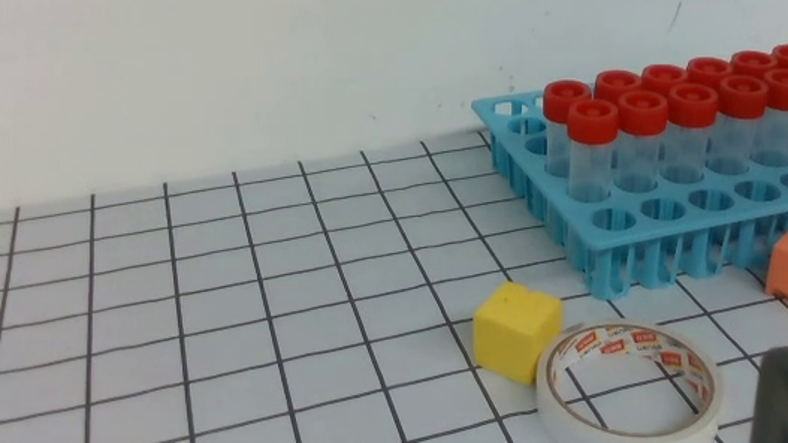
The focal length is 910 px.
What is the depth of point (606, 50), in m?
0.732
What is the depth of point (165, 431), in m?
0.447
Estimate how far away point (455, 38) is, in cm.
68.0
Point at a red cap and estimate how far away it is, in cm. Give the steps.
Location: (562, 93)
Edges: (545, 115), (578, 82)
Apparent size = sqrt((578 - 545)^2 + (115 - 82)^2) = 47 px
Real size ≈ 2.8 cm
Distance from the camera = focal length * real size / apparent size = 910 * 2.8 / 47 = 54.2 cm
